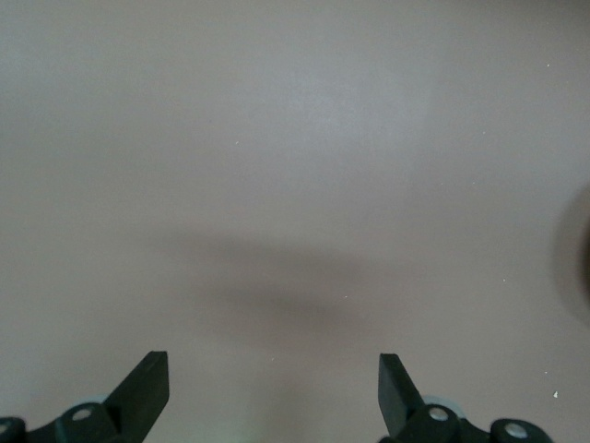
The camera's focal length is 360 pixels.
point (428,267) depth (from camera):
56.4 cm
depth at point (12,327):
59.9 cm
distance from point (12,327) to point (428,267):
69.8 cm
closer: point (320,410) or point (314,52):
point (314,52)
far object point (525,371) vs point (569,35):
point (525,371)
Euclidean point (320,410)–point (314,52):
57.7 cm
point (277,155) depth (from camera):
54.0 cm
